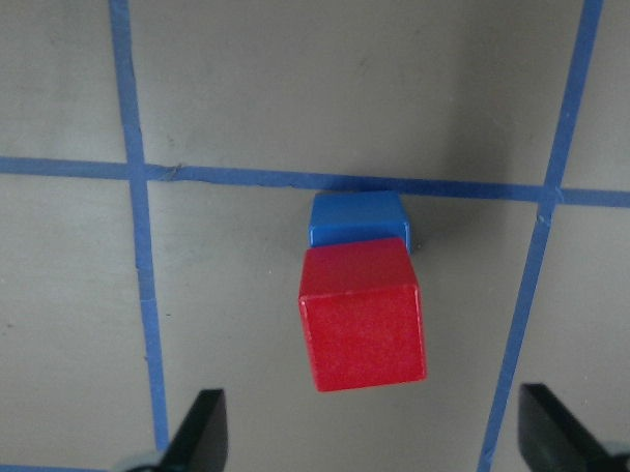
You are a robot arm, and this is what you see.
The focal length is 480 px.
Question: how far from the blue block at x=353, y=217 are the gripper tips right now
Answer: 9.8 cm

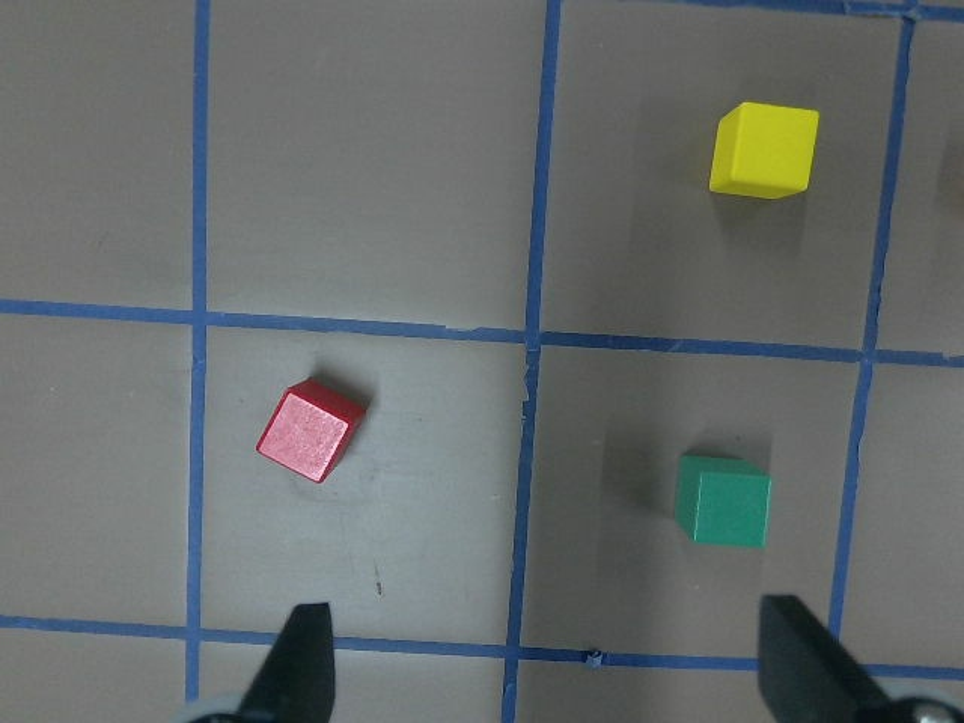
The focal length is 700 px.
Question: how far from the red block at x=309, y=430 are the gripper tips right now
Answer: 32.2 cm

